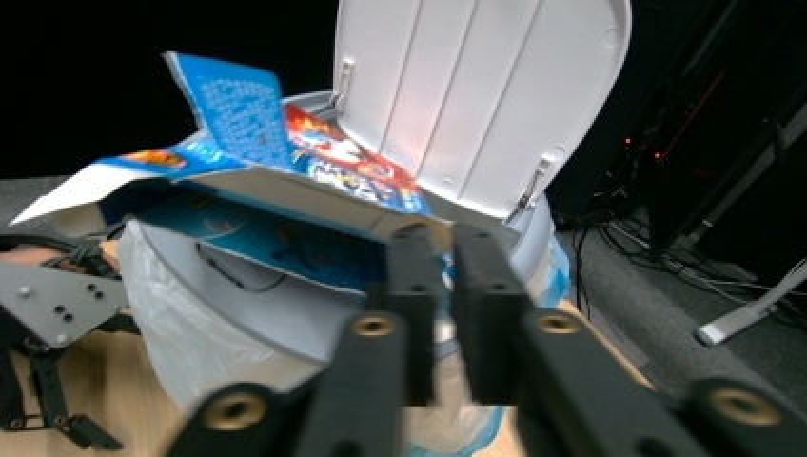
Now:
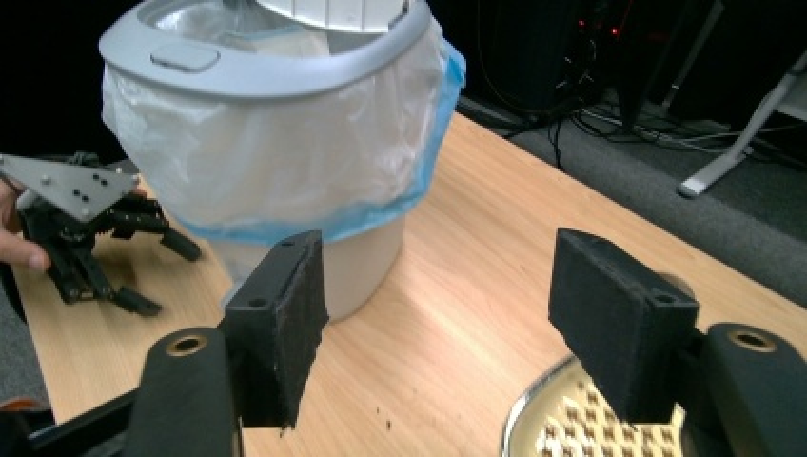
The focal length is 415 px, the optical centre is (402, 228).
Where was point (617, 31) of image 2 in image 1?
[660, 155]
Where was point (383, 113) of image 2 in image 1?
hidden
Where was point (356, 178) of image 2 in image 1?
[420, 433]
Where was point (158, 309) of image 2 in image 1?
[119, 448]
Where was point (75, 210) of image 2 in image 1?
[49, 335]
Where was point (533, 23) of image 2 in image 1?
hidden
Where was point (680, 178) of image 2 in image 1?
[698, 320]
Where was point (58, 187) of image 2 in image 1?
[37, 302]
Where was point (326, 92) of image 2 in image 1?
hidden
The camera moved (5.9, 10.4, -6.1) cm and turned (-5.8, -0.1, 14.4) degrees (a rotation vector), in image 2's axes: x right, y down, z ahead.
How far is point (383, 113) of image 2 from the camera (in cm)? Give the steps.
Match in image 1: hidden, so can't triangulate
Estimated depth ~ 25.4 cm
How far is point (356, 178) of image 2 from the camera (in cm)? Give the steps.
Match in image 1: (420, 433)
Lens distortion: small
Without the rotation = (420, 433) rotated by (5.8, 0.1, -14.4) degrees = (463, 373)
Disparity in y = 373 - 178 = 195 px
Pixels from centre = 373 - 228 = 145 px
Depth = (focal length * move down - pixels from centre * move ahead) / disparity = (415 * 10.4 - 145 * (-6.1)) / 195 = (4316 - (-884.5)) / 195 = 5200.5 / 195 = 26.7 cm
